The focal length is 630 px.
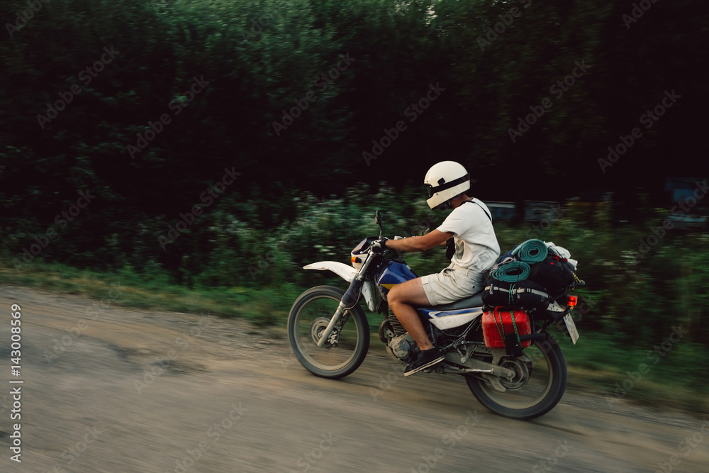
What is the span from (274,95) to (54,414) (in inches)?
545

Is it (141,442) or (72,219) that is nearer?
(141,442)

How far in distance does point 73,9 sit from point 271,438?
13305mm

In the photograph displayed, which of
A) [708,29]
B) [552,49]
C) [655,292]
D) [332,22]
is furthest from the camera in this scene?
[332,22]

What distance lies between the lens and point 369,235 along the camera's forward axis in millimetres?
10062

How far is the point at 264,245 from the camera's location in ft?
37.6

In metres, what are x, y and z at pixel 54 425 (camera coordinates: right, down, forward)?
(-2.07, 1.30, 4.33)

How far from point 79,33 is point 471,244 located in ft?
42.2

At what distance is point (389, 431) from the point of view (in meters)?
4.45

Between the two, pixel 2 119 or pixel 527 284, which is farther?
pixel 2 119

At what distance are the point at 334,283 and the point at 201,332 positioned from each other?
2.76 metres

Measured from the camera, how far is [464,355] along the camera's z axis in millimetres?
5027

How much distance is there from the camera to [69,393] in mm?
4984

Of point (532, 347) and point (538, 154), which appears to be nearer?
point (532, 347)

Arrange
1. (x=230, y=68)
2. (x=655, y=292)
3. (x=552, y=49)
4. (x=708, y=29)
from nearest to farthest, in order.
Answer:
(x=655, y=292), (x=708, y=29), (x=552, y=49), (x=230, y=68)

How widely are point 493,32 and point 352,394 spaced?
42.0ft

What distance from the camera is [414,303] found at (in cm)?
510

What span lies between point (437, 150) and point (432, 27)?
14.3ft

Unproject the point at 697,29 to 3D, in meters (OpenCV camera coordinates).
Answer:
(6.53, -3.94, 11.95)

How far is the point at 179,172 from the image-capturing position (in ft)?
54.0

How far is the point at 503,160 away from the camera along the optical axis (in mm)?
19453

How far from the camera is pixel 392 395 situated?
17.2 feet

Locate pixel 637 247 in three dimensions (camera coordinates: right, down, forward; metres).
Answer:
(3.48, 0.14, 7.72)
